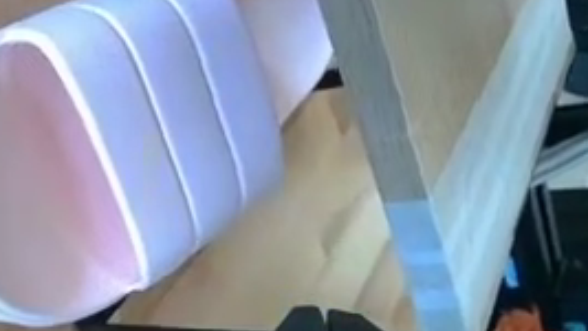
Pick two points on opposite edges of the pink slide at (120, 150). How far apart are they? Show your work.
True span: about 8.8 cm
Edge pixels: (61, 6), (170, 271)
Apparent span = sqrt((170 - 61)^2 + (271 - 6)^2) = 287 px
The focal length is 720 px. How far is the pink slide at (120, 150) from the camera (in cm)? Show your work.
Distance from the camera = focal length * true span / apparent span = 720 * 8.8 / 287 = 22.1 cm
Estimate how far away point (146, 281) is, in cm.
22.7
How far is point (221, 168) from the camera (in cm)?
24.3
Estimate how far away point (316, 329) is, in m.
0.096
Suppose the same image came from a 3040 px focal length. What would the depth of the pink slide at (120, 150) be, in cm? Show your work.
Distance from the camera = focal length * true span / apparent span = 3040 * 8.8 / 287 = 93.2 cm
